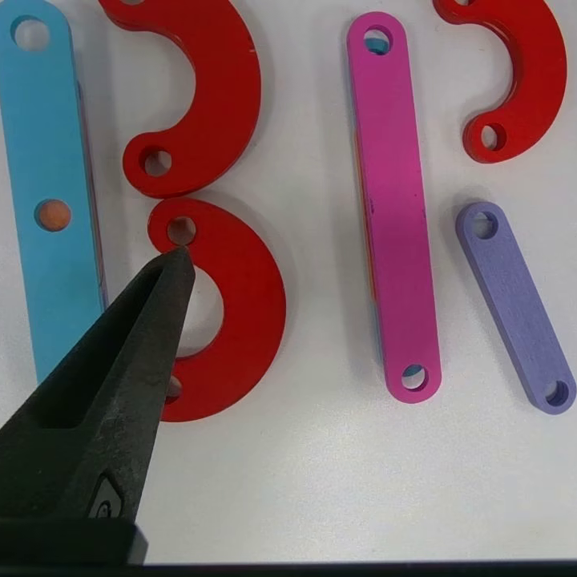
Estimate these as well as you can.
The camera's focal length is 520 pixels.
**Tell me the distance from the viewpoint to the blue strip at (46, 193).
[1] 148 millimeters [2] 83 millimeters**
[1]

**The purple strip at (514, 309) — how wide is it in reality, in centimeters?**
1.9 centimeters

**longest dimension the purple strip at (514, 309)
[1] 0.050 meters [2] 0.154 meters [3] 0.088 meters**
[3]

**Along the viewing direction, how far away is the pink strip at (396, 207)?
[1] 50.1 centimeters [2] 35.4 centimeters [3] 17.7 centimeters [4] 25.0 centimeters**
[3]

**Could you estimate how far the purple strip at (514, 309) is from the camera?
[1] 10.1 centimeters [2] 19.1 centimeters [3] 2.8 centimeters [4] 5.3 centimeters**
[2]

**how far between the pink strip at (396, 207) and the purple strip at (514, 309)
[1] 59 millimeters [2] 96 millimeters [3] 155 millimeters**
[1]

